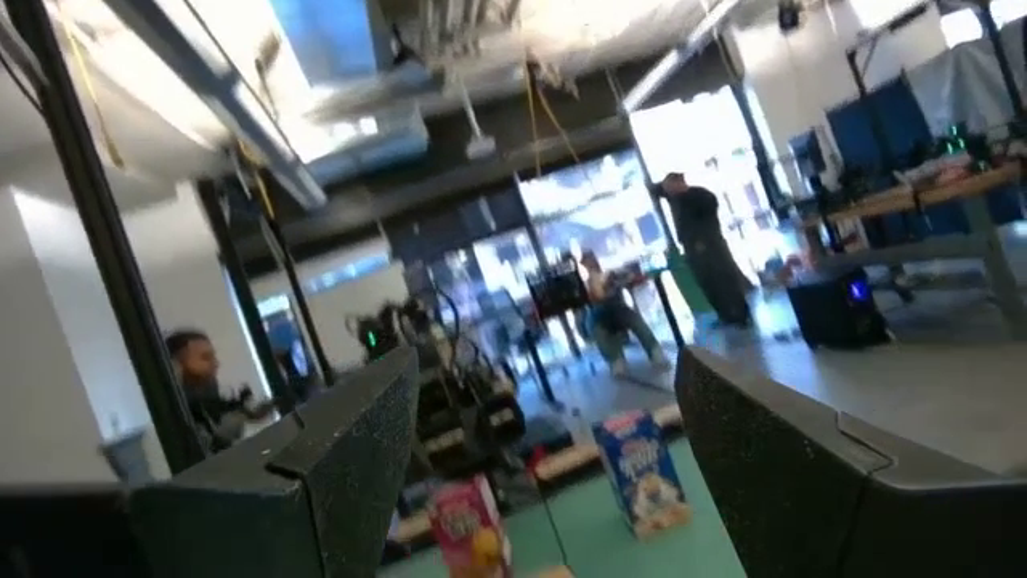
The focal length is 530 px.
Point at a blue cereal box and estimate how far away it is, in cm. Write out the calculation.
Location: (633, 448)
Opposite edges: (619, 415), (662, 529)
Size in the image = sqrt((662 - 619)^2 + (529 - 415)^2) = 122 px
Real size: about 14.1 cm
Distance from the camera = focal length * real size / size in the image = 530 * 14.1 / 122 = 61.3 cm
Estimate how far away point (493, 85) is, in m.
4.522
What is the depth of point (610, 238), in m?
4.927
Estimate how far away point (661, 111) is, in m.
5.097
